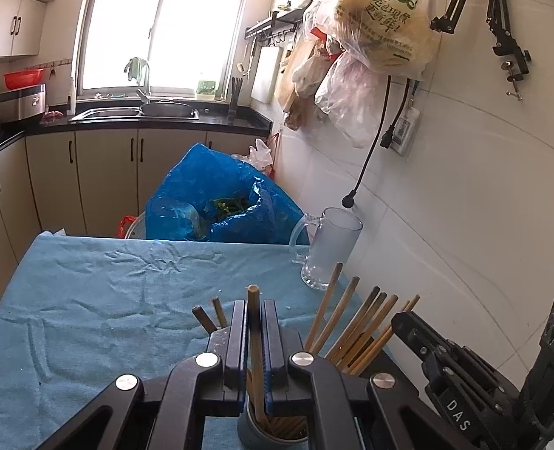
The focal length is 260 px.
Prompt: Pick the farther one: the blue plastic bag or point column 447, row 68.
Response: The blue plastic bag

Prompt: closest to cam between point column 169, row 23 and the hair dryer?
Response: No hair dryer visible

Prompt: At which pixel can you see a single upright chopstick, and how far away, in m?
Response: column 252, row 296, 0.119 m

Prompt: please estimate depth for the grey round holder
(Unit: m)
Response: About 0.196 m

Prompt: I wonder if point column 311, row 212 is further away from the camera than point column 167, row 397.
Response: Yes

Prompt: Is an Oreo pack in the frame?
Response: No

Prompt: Compare the depth of point column 301, row 91 and the blue-clothed table at pixel column 88, row 316. Which is farther?
Response: Point column 301, row 91

